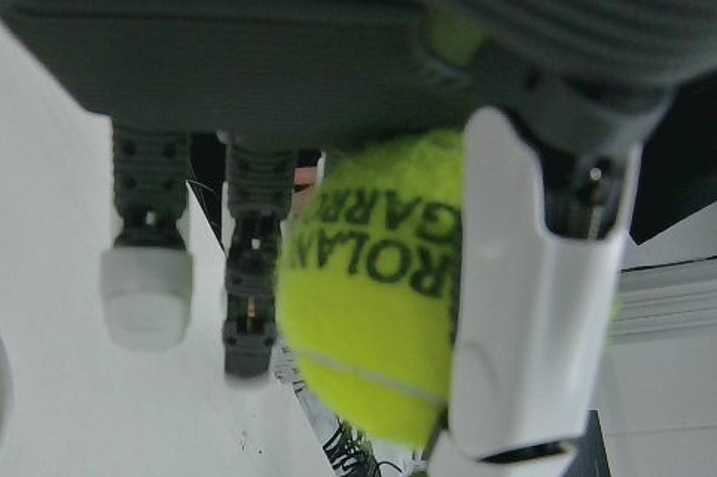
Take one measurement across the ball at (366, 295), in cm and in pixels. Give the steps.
Actual span ≈ 4.5 cm
Edges: (356, 426), (378, 146)
Span in pixels = sqrt((378 - 356)^2 + (426 - 146)^2) = 281 px
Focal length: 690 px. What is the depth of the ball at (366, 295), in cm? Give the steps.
Depth = focal length * actual span / span in pixels = 690 * 4.5 / 281 = 11.0 cm
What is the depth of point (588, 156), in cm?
7.2
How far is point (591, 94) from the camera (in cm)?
6.8
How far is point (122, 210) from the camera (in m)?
0.129
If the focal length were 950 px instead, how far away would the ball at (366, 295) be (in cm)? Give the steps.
Depth = focal length * actual span / span in pixels = 950 * 4.5 / 281 = 15.2 cm
